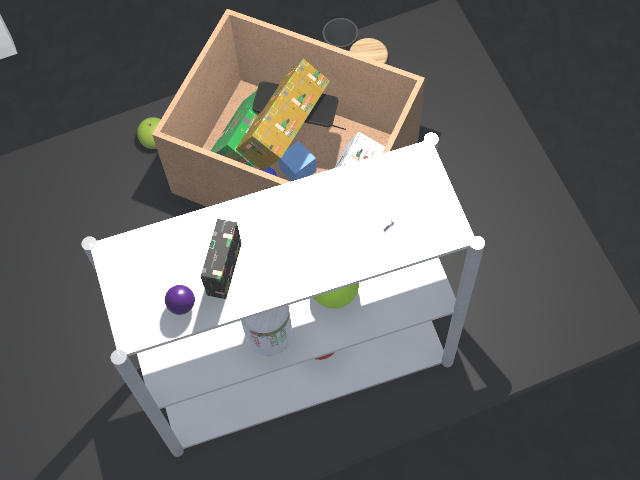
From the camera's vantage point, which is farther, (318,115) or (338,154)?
(338,154)

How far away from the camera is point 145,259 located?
1.418 metres

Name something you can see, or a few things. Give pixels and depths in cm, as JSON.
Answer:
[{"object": "box", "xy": [283, 115], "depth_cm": 184.6}]

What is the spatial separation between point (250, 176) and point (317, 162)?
269 millimetres

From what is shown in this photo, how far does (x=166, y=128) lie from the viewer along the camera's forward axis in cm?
186.0

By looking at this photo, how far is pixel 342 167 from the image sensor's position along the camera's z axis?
147.1cm

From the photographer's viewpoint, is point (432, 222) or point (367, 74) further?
point (367, 74)

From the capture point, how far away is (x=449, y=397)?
1.840 m

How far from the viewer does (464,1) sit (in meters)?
3.089

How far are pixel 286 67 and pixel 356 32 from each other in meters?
0.163

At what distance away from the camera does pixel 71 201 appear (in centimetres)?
203.3

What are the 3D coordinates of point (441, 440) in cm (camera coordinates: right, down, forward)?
(29.6, 48.9, 252.3)

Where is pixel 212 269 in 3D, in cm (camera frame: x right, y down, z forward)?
(-13.9, 3.8, 133.6)

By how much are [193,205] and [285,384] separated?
1.351 ft

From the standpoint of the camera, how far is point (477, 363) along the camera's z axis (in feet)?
6.119

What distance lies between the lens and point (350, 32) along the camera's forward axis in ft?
6.866

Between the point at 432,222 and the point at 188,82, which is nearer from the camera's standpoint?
the point at 432,222

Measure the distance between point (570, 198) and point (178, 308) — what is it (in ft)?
3.113
